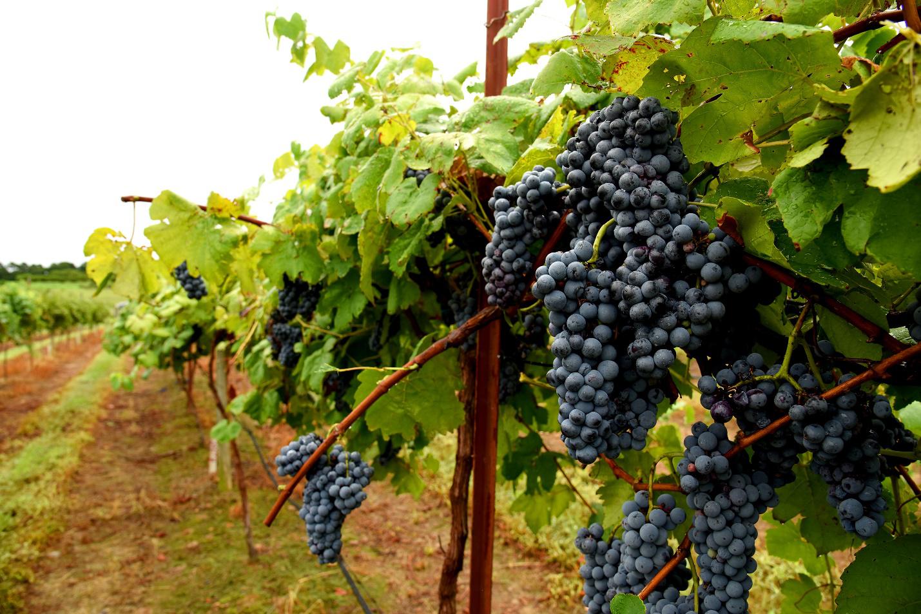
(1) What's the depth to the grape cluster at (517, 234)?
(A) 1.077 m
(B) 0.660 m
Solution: B
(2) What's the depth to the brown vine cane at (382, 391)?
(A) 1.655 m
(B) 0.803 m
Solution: B
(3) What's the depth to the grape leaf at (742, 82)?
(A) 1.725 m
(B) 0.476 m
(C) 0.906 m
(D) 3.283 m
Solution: B
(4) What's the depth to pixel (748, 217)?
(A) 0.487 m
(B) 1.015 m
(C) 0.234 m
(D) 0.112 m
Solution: A
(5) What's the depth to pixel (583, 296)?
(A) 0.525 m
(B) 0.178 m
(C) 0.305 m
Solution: A
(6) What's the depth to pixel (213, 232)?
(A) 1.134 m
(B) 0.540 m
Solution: A
